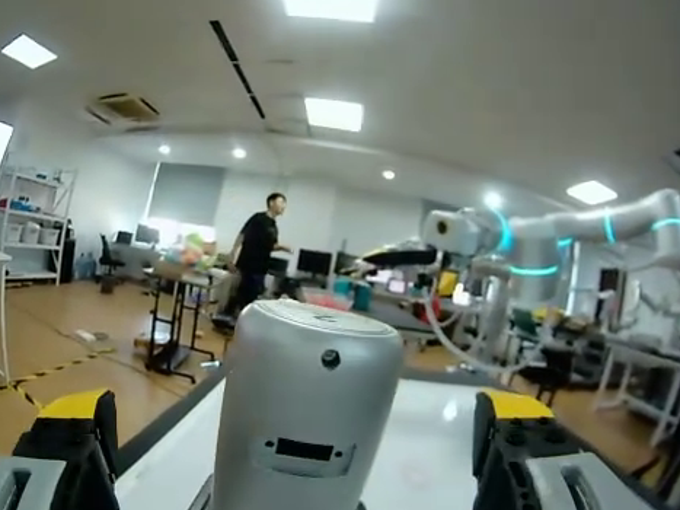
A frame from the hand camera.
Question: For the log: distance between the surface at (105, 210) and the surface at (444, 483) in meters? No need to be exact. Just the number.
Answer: 5.7

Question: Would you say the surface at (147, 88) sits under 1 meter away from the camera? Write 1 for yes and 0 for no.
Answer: 0

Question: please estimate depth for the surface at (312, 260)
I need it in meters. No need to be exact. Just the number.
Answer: 5.0

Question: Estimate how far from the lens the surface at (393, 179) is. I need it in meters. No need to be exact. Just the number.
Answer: 4.8

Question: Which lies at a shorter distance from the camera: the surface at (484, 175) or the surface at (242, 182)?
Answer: surface at (484, 175)

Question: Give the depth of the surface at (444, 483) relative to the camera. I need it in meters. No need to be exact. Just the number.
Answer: 0.3

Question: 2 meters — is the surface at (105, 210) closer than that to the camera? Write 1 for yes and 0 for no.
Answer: 0

